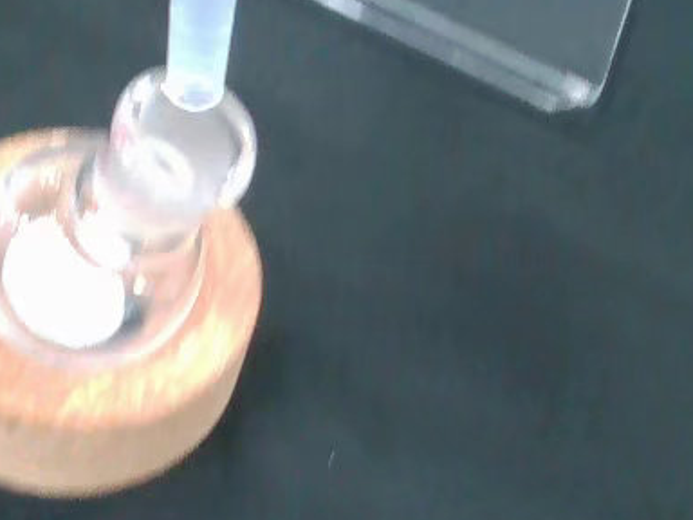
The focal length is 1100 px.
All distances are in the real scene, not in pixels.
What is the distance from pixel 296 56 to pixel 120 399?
6.47 inches

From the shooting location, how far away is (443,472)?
10.96 inches

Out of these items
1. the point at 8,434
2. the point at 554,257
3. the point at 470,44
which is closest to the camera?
the point at 8,434

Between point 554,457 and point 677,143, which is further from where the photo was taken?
point 677,143

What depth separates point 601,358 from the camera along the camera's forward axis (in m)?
0.313

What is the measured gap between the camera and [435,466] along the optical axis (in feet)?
0.913

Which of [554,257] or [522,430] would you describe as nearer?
[522,430]

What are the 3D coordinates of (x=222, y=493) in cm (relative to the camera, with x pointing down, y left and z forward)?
(5.4, 2.9, 25.9)

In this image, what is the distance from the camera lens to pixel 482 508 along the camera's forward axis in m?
0.275

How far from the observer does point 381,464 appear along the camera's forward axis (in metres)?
0.275

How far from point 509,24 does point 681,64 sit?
69 millimetres

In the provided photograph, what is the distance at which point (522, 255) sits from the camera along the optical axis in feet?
1.074

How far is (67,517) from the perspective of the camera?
0.246m

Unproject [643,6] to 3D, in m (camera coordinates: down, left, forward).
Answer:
(-0.097, -0.114, 0.419)

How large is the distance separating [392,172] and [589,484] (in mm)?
107

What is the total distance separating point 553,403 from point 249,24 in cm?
15.4

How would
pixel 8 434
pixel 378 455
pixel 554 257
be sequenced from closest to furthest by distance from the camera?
1. pixel 8 434
2. pixel 378 455
3. pixel 554 257

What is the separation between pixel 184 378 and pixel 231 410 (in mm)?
49

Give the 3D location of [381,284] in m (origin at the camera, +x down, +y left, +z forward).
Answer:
(0.007, -0.010, 0.307)

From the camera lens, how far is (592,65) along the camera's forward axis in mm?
385

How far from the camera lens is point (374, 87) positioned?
0.352 m

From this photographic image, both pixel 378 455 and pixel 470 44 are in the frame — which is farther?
pixel 470 44
